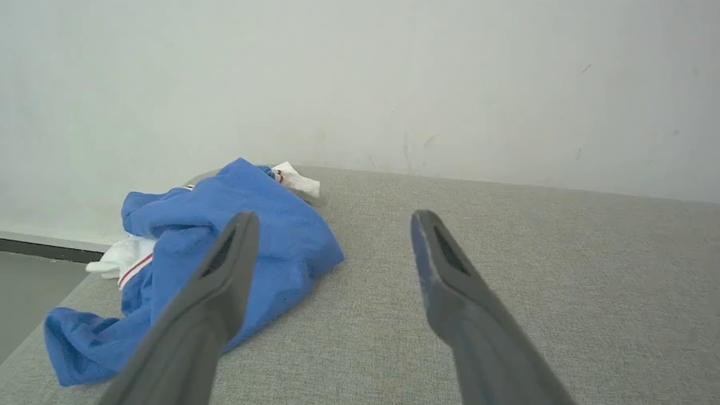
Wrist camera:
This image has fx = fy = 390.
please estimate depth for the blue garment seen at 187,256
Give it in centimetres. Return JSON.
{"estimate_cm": 28.4}
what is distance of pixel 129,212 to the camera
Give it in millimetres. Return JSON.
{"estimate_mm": 370}
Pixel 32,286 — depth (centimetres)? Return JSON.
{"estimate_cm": 83.7}
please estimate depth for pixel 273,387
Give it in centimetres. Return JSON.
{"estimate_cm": 24.7}
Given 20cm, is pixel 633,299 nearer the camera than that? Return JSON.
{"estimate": false}
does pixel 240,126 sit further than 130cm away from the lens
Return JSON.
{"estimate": false}
